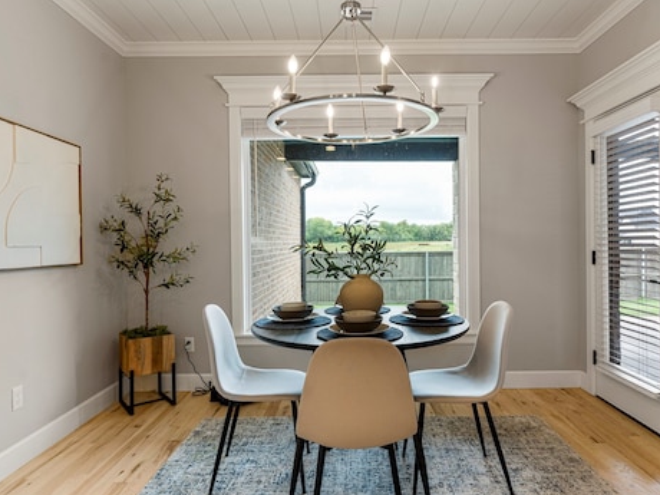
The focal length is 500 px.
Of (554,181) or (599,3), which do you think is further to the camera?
(554,181)

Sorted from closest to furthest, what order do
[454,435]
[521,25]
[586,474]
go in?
[586,474], [454,435], [521,25]

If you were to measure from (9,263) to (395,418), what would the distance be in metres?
2.03

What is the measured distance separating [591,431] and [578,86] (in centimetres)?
247

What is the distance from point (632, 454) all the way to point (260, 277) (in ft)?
9.03

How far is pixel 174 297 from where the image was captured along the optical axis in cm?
384

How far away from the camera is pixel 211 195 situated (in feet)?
12.6

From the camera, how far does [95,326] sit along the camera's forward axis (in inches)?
134

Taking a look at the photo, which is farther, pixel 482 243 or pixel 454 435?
pixel 482 243

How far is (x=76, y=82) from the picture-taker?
3225 mm

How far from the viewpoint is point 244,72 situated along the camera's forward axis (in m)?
3.82

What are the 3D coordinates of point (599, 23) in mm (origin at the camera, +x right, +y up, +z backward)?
(1847, 1535, -3327)

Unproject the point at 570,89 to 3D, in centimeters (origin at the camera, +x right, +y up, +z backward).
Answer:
(184, 121, -372)

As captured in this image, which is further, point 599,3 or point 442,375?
point 599,3

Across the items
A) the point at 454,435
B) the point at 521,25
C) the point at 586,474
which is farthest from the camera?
the point at 521,25

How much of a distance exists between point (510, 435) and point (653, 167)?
1.77 meters

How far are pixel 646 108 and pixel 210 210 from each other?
117 inches

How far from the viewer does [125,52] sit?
3810 mm

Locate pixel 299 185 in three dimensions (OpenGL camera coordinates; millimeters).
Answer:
(-246, 503, -4062)

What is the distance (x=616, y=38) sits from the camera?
3.18 metres

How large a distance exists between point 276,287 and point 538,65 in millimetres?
2696

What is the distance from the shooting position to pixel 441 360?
3.79 metres

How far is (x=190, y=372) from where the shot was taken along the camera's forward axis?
385cm
